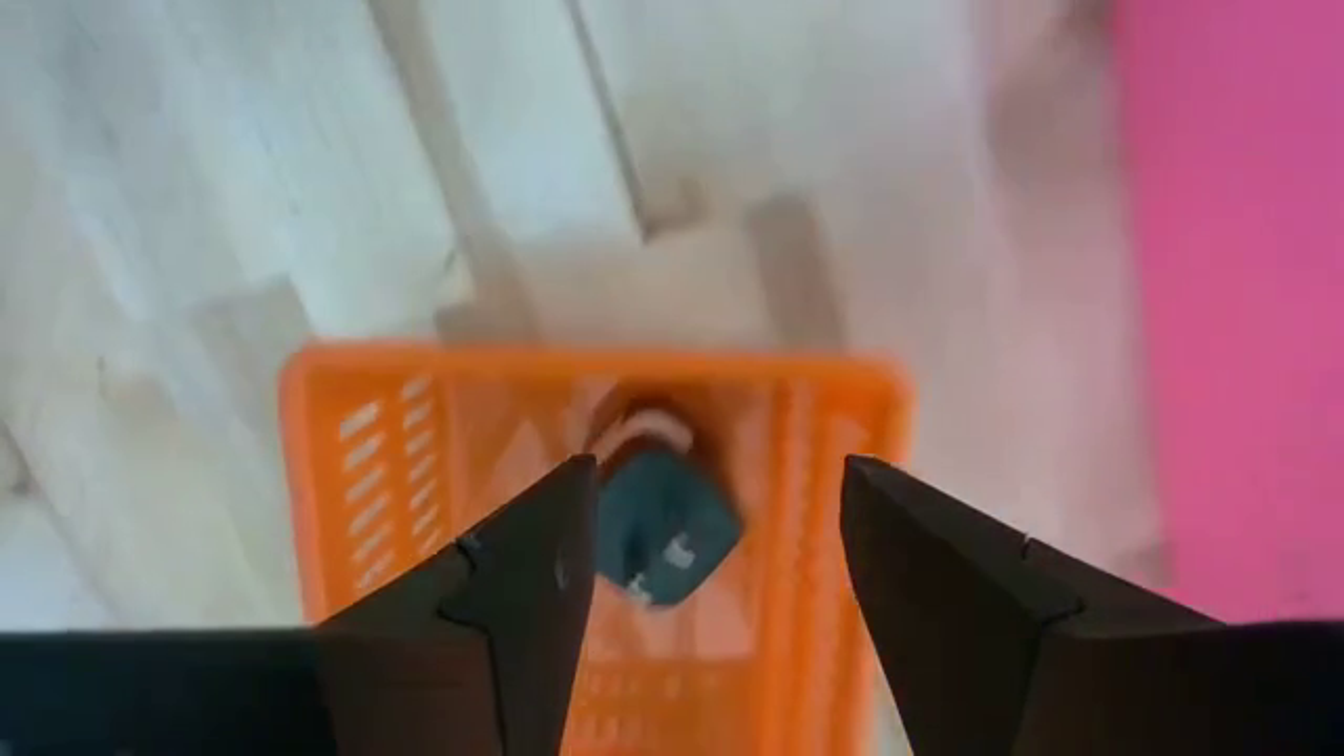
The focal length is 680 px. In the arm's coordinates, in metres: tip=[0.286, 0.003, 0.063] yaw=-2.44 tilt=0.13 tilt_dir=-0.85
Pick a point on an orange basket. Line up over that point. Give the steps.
Orange basket: at (431, 427)
Where the gripper would land: (710, 384)
Gap right in the picture: about -0.069 m
Gap up in the picture: about -0.009 m
Picture right, in the arm's axes = (cos(yaw), sin(yaw)) = (cos(-2.44), sin(-2.44)) = (-0.764, -0.645)
Picture up, in the arm's axes = (-sin(yaw), cos(yaw)) = (0.645, -0.764)
Move = gap right * picture right + gap up * picture up = -0.069 * (-0.764, -0.645) + (-0.009) * (0.645, -0.764) = (0.047, 0.051) m
Target = tip + move = (0.286, 0.003) + (0.047, 0.051) = (0.333, 0.054) m
Length of the move = sqrt(0.047^2 + 0.051^2) = 0.069 m
Lined up before moving (within 0.02 m)? 0.069 >= 0.02, so no
